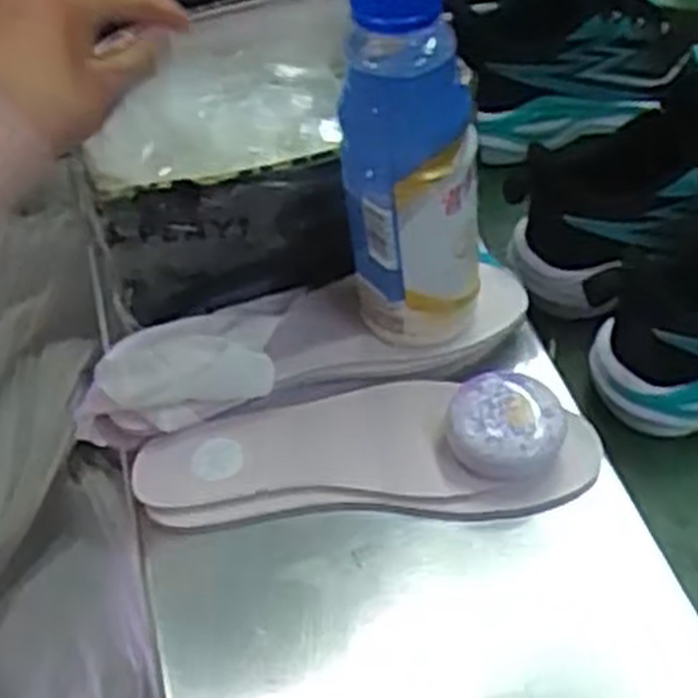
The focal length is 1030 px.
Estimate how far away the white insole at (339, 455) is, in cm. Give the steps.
Edges: (132, 464), (602, 446)
Physical size ≈ 24.2 cm
Apparent size = √((602 - 132)² + (464 - 446)²) = 470 px
Depth = focal length × physical size / apparent size = 1030 × 24.2 / 470 = 53.0 cm
